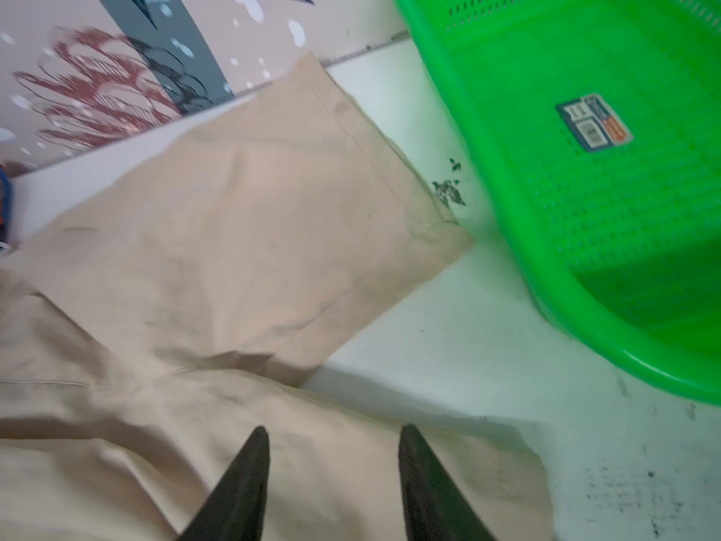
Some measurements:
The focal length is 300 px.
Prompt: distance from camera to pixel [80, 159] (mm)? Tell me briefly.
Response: From the viewpoint of this photo, pixel [80, 159] is 403 millimetres away.

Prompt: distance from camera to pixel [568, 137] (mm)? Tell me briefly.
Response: From the viewpoint of this photo, pixel [568, 137] is 263 millimetres away.

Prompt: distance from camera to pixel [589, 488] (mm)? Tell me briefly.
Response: From the viewpoint of this photo, pixel [589, 488] is 182 millimetres away.

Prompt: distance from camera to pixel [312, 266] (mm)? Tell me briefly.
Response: From the viewpoint of this photo, pixel [312, 266] is 266 millimetres away.

